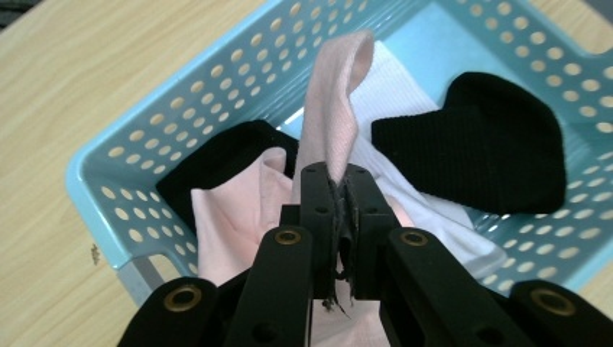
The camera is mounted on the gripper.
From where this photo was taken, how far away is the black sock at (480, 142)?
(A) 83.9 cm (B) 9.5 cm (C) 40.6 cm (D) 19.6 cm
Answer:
D
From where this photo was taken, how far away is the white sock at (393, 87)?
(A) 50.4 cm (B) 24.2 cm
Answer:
B
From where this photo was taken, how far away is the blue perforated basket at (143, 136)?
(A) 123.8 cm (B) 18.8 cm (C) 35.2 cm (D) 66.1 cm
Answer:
B
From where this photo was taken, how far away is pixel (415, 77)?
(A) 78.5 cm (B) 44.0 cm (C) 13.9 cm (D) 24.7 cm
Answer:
D
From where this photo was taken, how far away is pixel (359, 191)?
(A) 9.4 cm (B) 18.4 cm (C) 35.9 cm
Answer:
A
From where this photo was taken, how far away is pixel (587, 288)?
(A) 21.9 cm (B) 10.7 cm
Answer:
A
